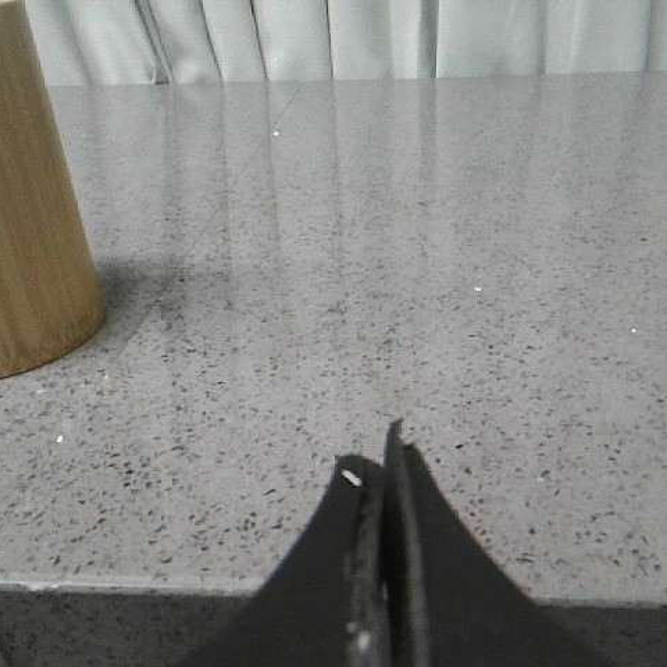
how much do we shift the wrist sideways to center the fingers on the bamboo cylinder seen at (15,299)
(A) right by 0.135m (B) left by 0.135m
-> B
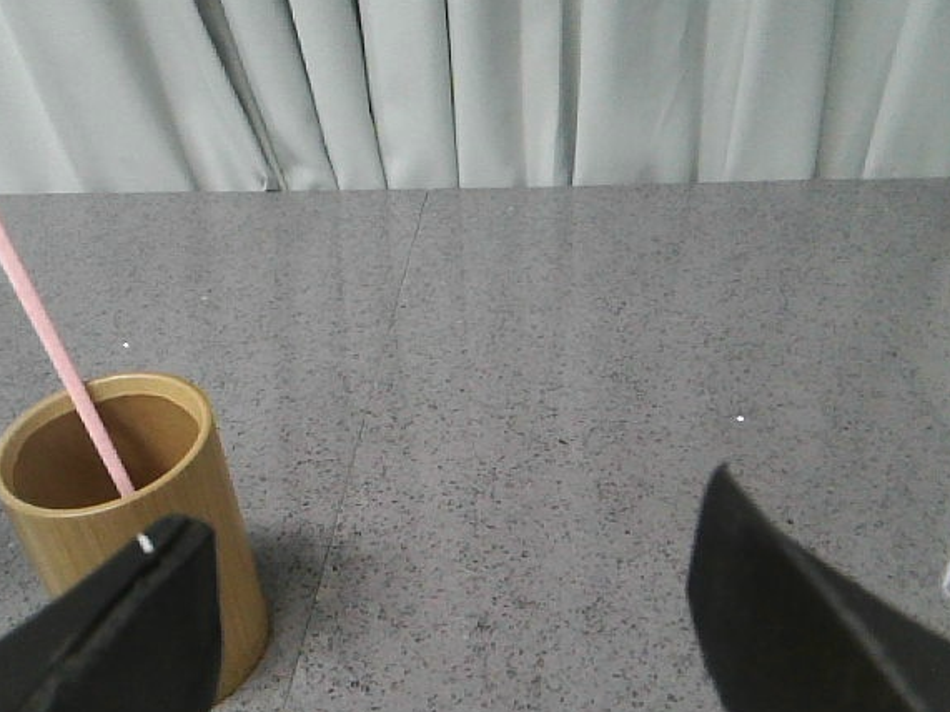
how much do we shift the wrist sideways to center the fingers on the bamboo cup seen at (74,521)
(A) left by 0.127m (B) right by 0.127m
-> A
